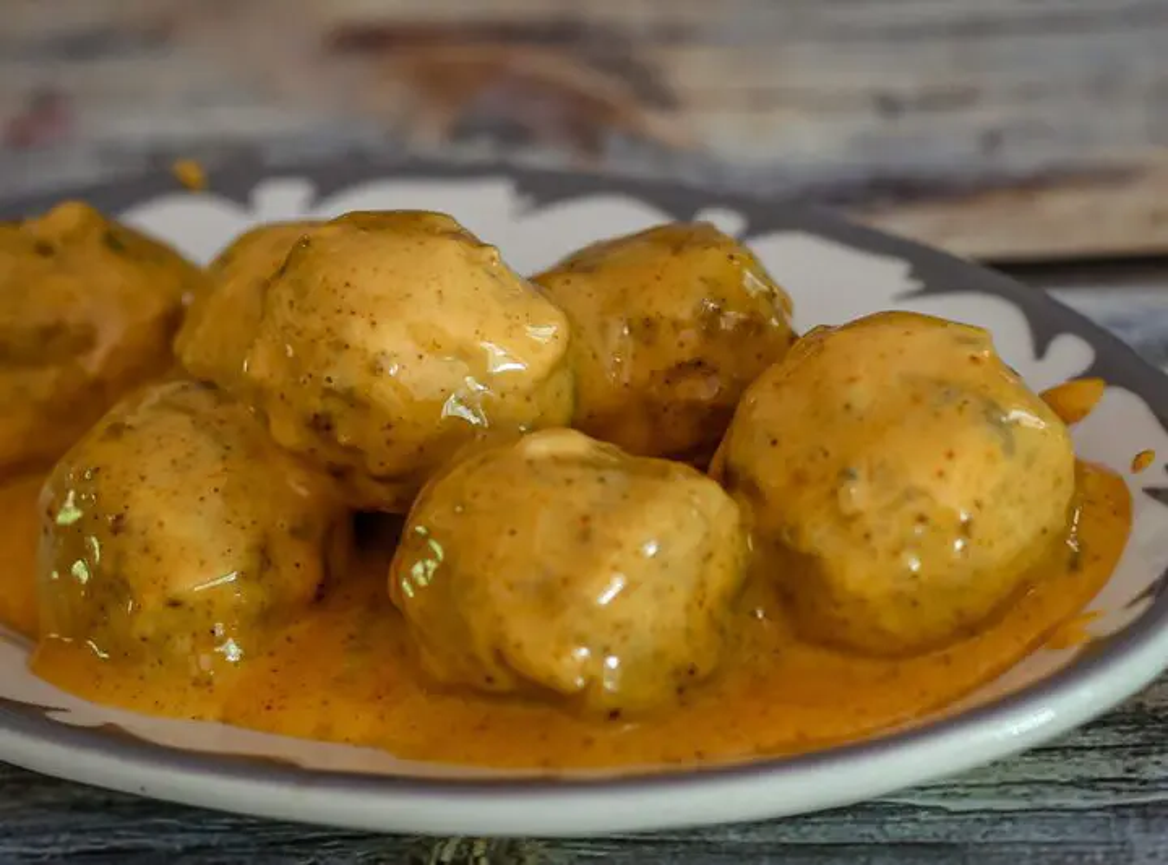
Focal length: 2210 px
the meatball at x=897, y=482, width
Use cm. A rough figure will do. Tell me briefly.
Close to 4 centimeters.
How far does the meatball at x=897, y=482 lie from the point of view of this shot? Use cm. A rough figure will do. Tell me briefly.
Close to 25 centimeters.
